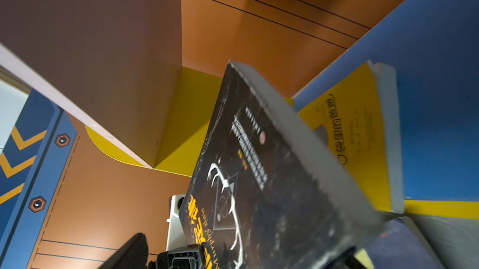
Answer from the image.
Q: If the image is given a quarter turn clockwise, would the yellow book near <352, 116> end up above or below the black book near <277, 212>?
Options: below | above
A: below
Q: Which way do you tap the yellow book near <352, 116>, left or right in this view, to close the gap between it and the black book near <277, 212>?
Options: left | right
A: left
Q: If you scatter-plot the objects' pixel coordinates on matplotlib's default y-up axes without inverting them, which of the black book near <277, 212> or the yellow book near <352, 116> is plotted lower?
Options: the yellow book | the black book
A: the yellow book
Q: If the black book near <277, 212> and the yellow book near <352, 116> were slid sideways until both sat on one line of sight from the camera, which would block the view of the other, the yellow book near <352, 116> or the black book near <277, 212>?
Options: the black book | the yellow book
A: the black book
Q: If the lens is focused on the yellow book near <352, 116>, should I tell the photographer to turn the focus farther or nearer to sharpen the black book near <277, 212>?
Options: nearer | farther
A: nearer
